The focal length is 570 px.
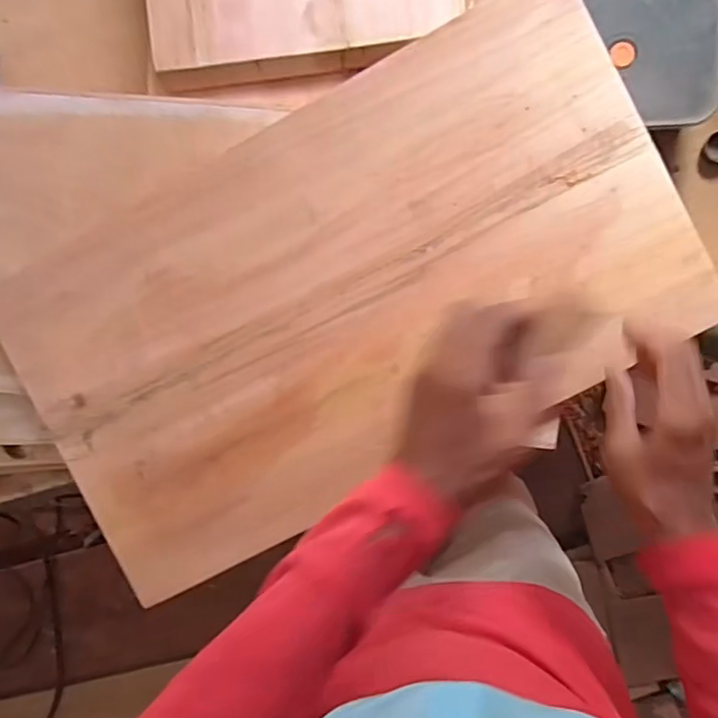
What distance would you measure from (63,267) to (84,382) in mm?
110

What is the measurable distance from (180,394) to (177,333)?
0.192 feet

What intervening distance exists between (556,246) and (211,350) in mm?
336

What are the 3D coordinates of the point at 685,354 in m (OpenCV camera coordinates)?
(0.235, -0.003, 0.387)

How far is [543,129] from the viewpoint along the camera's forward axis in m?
0.500

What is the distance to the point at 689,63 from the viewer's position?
0.519m

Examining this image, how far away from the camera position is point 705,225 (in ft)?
1.877

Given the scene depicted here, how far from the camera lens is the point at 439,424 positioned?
0.350 m

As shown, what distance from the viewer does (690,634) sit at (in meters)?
0.346

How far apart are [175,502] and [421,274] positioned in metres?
0.323

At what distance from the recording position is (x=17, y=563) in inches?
65.45

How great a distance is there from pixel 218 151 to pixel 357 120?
0.133m

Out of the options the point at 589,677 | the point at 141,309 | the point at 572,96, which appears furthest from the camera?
the point at 141,309

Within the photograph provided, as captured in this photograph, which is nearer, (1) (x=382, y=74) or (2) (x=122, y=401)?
(1) (x=382, y=74)

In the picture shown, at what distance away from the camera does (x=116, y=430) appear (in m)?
0.578

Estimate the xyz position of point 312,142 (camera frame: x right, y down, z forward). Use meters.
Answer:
(-0.039, -0.196, 0.540)

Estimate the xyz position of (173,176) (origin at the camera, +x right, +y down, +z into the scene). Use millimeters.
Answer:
(-169, -168, 561)

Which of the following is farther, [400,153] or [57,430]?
[57,430]

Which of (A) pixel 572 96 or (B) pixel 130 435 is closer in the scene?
(A) pixel 572 96

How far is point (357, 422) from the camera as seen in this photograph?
0.535 metres

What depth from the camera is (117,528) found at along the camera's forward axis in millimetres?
576

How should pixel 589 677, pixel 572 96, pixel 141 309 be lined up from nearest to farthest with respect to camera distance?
pixel 589 677, pixel 572 96, pixel 141 309

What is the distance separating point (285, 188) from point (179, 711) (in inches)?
16.51
